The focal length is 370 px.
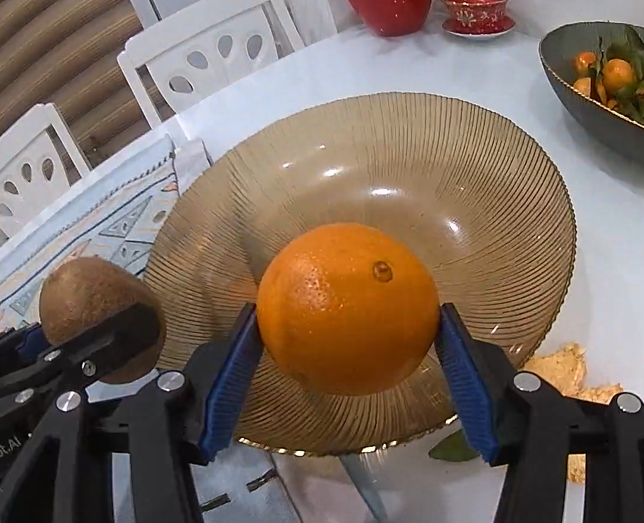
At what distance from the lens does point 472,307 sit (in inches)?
8.27

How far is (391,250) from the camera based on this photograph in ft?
0.355

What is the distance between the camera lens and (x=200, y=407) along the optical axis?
0.245 ft

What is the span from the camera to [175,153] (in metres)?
0.475

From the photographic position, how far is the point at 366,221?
286mm

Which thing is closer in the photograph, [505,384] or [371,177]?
[505,384]

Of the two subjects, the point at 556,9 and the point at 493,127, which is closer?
the point at 493,127

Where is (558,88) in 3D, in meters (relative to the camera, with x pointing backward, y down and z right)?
(-0.237, -0.141, 0.199)

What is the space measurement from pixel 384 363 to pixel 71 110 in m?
2.014

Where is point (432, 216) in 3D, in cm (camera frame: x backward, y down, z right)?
(-26.3, -3.3, 8.2)

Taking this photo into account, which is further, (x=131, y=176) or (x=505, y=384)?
(x=131, y=176)

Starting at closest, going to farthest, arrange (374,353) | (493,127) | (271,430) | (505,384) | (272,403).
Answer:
(505,384) → (374,353) → (271,430) → (272,403) → (493,127)

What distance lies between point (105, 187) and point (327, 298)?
0.532 metres

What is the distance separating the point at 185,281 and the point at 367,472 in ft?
0.568

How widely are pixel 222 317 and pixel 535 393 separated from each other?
0.220 metres

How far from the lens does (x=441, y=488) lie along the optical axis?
163 millimetres

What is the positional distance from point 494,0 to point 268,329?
541 millimetres

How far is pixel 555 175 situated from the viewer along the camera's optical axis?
6.95 inches

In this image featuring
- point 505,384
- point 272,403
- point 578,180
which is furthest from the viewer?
point 578,180

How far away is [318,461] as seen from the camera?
18.2 cm

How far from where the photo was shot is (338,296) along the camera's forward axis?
0.099m

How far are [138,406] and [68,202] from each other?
2.046ft

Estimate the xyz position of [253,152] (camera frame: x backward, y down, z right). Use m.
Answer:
(-0.292, -0.090, -0.058)
